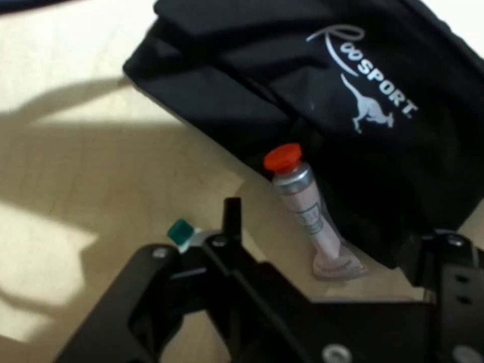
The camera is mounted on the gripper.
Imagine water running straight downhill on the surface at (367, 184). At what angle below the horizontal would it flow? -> Roughly 21 degrees
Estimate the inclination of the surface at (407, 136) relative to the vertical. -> Roughly 84 degrees
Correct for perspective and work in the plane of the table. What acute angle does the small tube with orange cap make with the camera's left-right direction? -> Roughly 59 degrees
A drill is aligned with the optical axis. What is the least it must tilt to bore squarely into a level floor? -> Roughly 11 degrees
